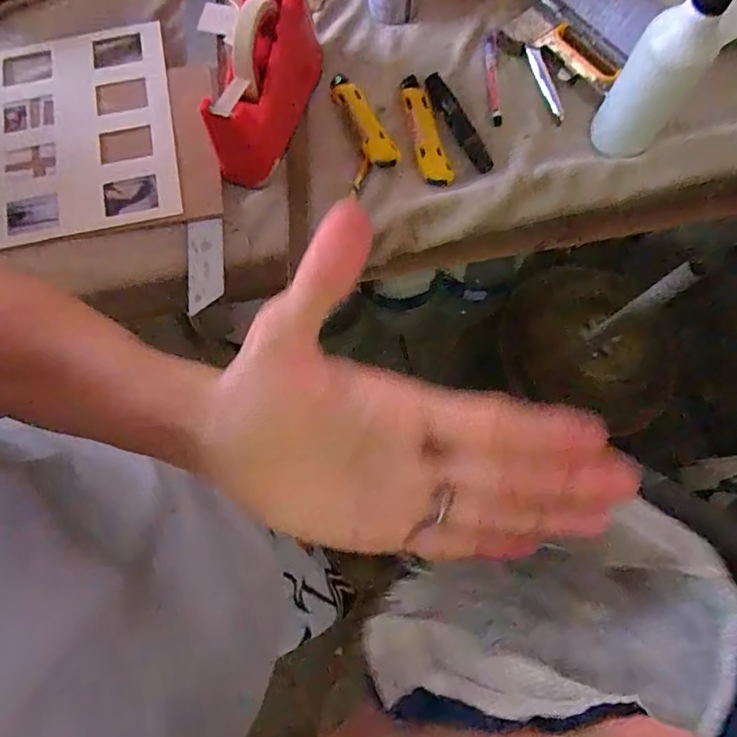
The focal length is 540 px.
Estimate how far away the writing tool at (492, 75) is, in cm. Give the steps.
Opposite edges: (489, 36), (496, 127)
True size across the line of sight: about 10.9 cm
Size in pixels = sqrt((496 - 489)^2 + (127 - 36)^2) = 91 px
Depth = focal length * true size / size in pixels = 540 * 10.9 / 91 = 64.7 cm
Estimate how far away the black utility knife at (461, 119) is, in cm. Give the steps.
Opposite edges: (427, 76), (489, 171)
True size across the line of sight: about 13.0 cm
Size in pixels = sqrt((489 - 427)^2 + (171 - 76)^2) = 113 px
Depth = focal length * true size / size in pixels = 540 * 13.0 / 113 = 62.1 cm
